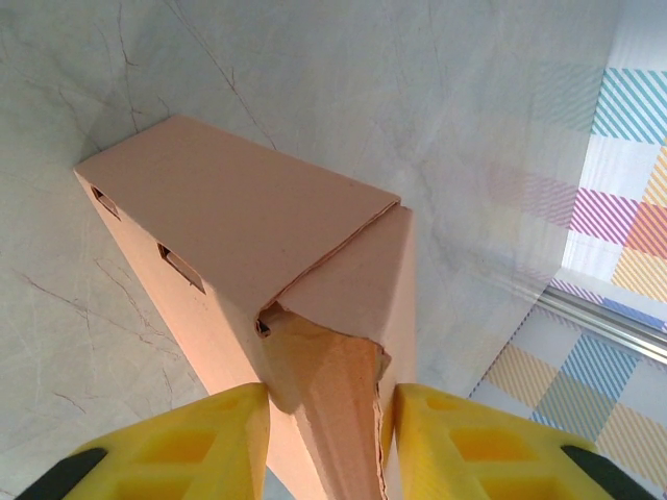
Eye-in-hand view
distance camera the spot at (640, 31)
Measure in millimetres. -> 431 mm.
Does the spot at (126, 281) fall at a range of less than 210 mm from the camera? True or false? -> True.
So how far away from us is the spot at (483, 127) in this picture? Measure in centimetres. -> 31.5 cm.
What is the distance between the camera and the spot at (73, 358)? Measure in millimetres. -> 155 mm.
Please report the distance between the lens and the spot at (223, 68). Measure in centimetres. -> 15.2 cm.
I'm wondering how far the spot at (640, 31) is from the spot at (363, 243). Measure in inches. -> 20.8 in.
